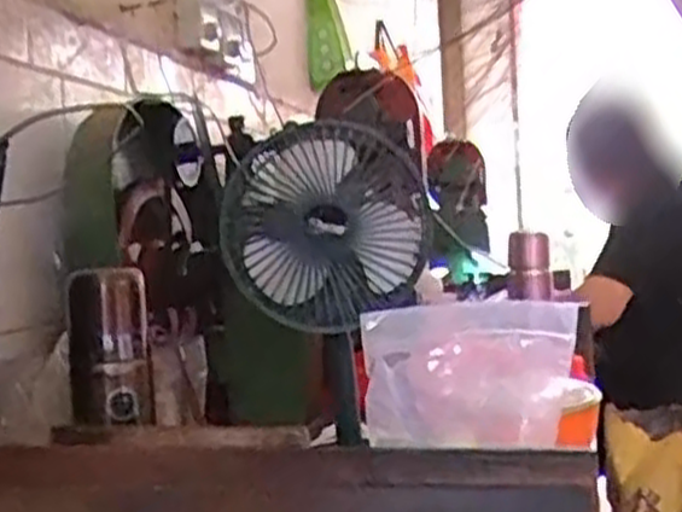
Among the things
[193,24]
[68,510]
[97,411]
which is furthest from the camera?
[193,24]

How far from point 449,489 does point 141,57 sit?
132.9 centimetres

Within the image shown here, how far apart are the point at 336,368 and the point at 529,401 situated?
0.57 metres

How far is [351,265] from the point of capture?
0.76m

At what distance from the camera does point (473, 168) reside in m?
2.77

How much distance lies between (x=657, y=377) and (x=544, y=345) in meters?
1.48

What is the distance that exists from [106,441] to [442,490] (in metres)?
0.24

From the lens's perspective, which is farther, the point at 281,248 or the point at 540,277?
the point at 540,277

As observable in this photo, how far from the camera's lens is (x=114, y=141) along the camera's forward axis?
114.3 centimetres

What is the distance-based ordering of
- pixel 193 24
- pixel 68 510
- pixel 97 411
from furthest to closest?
pixel 193 24, pixel 97 411, pixel 68 510

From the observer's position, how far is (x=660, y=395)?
2032mm

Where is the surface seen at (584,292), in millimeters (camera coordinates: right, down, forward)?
(498, 75, 1965)

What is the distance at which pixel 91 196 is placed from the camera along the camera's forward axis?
1.14m

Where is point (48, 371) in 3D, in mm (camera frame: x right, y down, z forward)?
(-255, 101, 832)

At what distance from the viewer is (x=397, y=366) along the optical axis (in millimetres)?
636

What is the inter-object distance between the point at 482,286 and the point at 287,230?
5.728ft

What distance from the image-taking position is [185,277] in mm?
1292

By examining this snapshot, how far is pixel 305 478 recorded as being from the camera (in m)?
0.62

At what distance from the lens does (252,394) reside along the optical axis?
3.979ft

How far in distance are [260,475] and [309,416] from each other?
1.926 ft

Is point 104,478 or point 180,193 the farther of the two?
point 180,193

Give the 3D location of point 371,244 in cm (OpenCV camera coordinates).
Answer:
(2.4, -0.9, 75.0)

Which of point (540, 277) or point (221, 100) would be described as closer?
point (540, 277)
